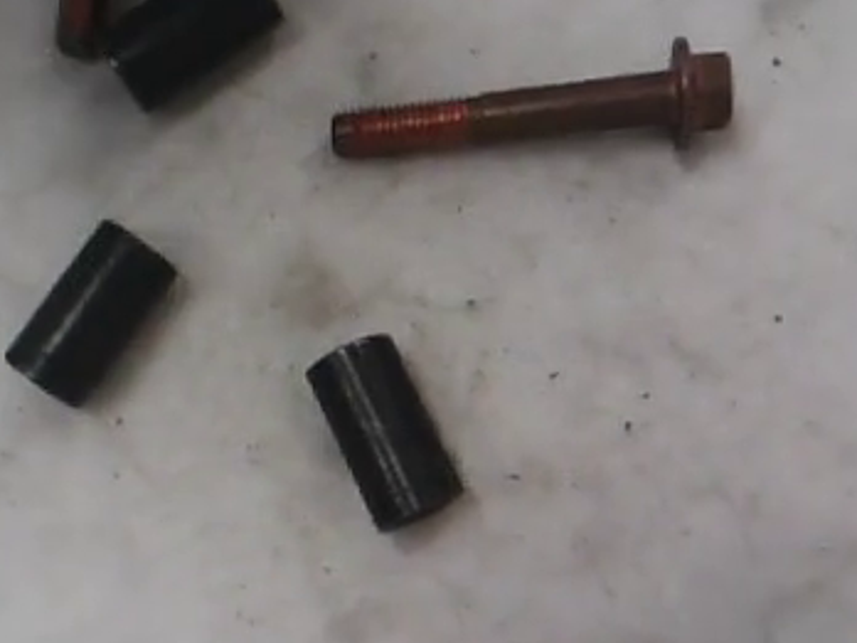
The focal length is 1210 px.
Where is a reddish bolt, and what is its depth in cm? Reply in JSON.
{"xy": [690, 97], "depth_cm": 21.5}
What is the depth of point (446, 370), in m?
0.229
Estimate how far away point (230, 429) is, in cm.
23.3
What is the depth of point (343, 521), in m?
0.228
